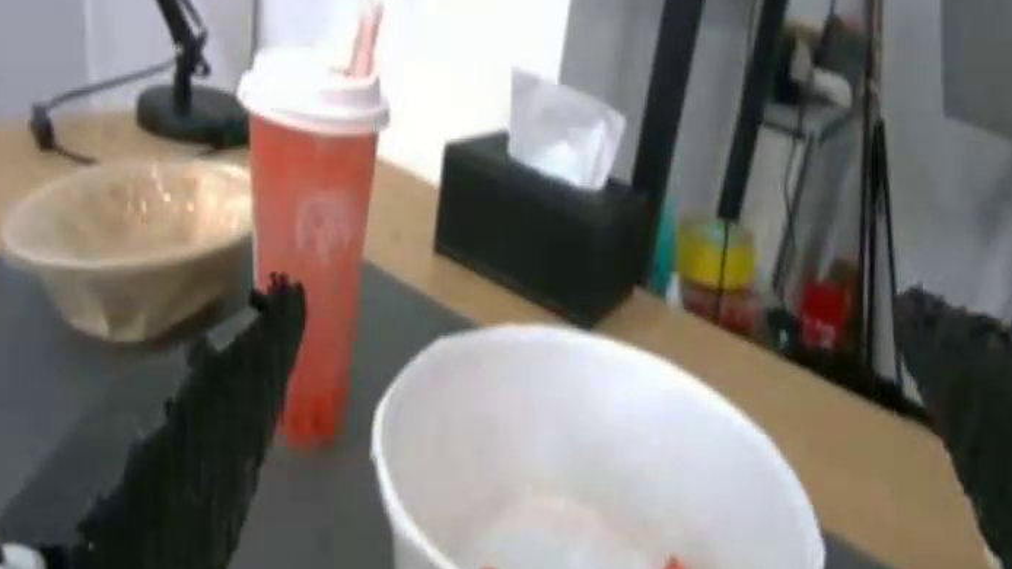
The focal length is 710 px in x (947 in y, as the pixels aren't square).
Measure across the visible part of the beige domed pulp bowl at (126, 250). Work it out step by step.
Real size ≈ 14.6 cm
Edges: (125, 162), (129, 342)
Apparent size = √((129 - 125)² + (342 - 162)²) = 180 px
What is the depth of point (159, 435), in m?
0.085
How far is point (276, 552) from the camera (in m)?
0.433
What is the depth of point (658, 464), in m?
0.480
